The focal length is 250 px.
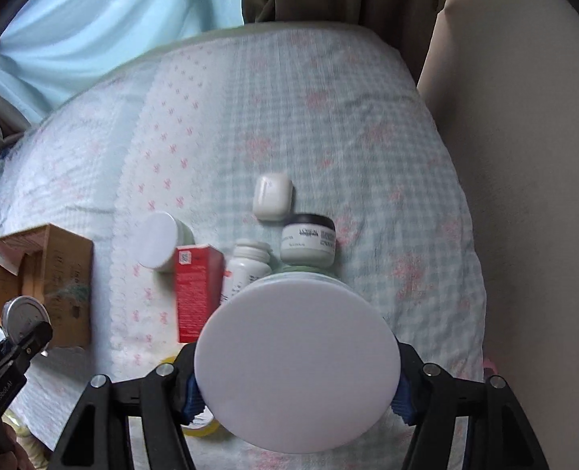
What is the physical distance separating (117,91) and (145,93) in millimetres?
122

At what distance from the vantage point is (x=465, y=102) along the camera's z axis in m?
0.37

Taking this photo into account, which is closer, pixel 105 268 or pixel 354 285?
pixel 354 285

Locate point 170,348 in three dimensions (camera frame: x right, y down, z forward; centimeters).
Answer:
(-14.8, 13.6, 25.3)

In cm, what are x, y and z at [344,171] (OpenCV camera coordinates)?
(6.7, -7.9, 29.2)

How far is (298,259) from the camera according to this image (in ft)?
0.76

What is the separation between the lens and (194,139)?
32.7 centimetres

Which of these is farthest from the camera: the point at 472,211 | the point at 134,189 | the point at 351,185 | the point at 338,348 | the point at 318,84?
the point at 472,211

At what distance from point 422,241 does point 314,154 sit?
6.71 inches

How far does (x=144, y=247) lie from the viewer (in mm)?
251

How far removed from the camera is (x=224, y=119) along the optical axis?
0.33 m

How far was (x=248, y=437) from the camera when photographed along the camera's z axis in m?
0.06

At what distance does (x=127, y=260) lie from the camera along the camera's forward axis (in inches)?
11.36

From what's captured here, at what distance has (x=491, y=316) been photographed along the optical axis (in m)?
0.33

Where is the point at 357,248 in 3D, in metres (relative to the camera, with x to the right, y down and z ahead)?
(0.075, 0.014, 0.265)

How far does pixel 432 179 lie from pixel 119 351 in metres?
0.49

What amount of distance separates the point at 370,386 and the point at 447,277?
0.806 feet

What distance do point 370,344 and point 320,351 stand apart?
0.02m

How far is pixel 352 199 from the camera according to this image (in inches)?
11.09

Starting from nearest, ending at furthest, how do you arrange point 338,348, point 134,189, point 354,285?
point 338,348 → point 354,285 → point 134,189

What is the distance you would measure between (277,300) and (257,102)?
1.149 feet

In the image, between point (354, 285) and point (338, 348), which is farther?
point (354, 285)

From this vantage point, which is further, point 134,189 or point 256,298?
point 134,189
